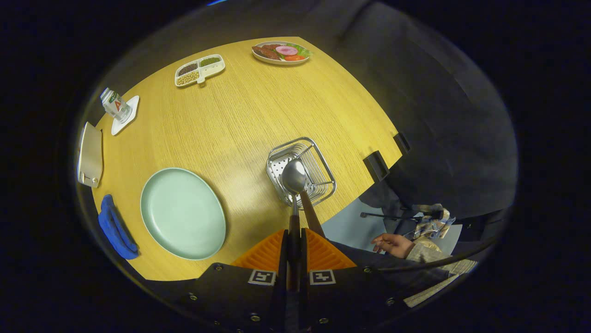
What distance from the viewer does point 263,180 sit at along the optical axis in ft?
0.93

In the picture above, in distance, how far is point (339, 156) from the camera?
1.129 ft

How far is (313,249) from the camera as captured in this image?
97mm

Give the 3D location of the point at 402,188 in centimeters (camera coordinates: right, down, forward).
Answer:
(86.5, 19.0, 102.6)

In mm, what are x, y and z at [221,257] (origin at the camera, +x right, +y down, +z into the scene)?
(-160, 207, 217)

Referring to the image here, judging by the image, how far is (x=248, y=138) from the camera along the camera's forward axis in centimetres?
29.5

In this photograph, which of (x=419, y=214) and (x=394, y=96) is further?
(x=419, y=214)

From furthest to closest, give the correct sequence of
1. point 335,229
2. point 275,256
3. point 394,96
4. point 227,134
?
1. point 335,229
2. point 394,96
3. point 227,134
4. point 275,256

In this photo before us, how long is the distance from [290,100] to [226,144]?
0.676 feet

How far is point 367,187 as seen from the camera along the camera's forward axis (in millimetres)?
346

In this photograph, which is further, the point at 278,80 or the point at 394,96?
the point at 394,96

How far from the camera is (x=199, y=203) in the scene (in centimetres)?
22.6

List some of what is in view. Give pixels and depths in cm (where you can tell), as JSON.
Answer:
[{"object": "pale green plate", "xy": [182, 212], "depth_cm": 20.9}, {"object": "blue cloth", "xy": [115, 229]}, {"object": "small bottle", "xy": [112, 104]}, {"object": "brown handle", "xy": [313, 213]}, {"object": "wire cutlery holder", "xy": [319, 159]}, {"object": "spoon", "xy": [294, 178]}]

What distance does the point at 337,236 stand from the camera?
1162 mm

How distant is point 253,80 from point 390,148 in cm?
47.2

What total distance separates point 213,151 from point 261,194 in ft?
0.46

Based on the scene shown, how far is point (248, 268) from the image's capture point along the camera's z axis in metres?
0.07

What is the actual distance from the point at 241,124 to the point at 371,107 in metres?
0.42
